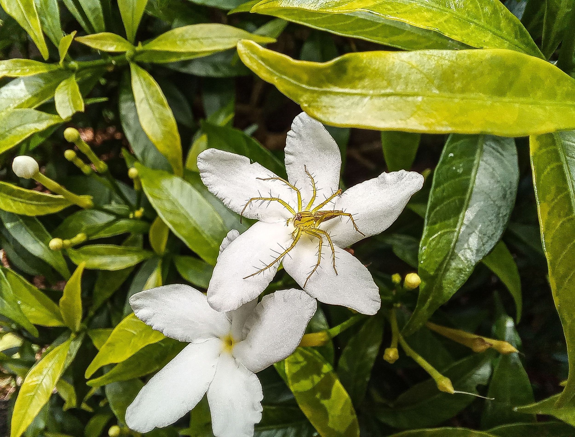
(1) Estimate depth: the yellow spider at pixel (306, 221).
Solution: 9.6 centimeters.
(2) Estimate depth: the white flower petal at pixel (179, 313).
Solution: 9.8 centimeters.
(3) The yellow-green leaf at pixel (156, 116) is less than 24 centimeters from camera, true?
Solution: Yep.
